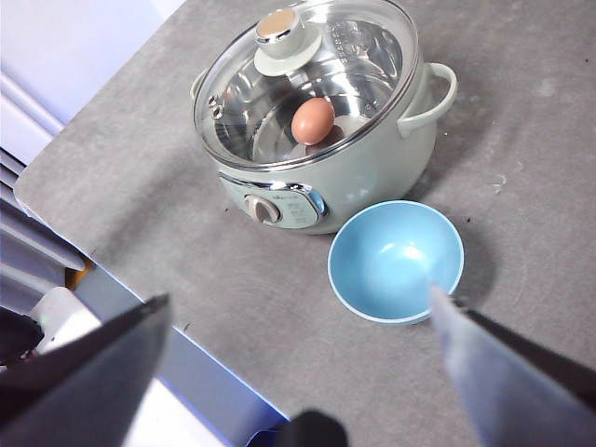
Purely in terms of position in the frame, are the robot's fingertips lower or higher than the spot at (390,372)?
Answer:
The robot's fingertips are higher in the frame.
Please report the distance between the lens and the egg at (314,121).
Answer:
Looks like 45.5 centimeters.
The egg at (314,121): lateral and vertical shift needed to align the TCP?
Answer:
Adjust 1.1 centimeters to the right and 1.0 centimeters up.
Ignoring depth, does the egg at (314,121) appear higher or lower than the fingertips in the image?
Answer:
The egg at (314,121) is higher in the image.
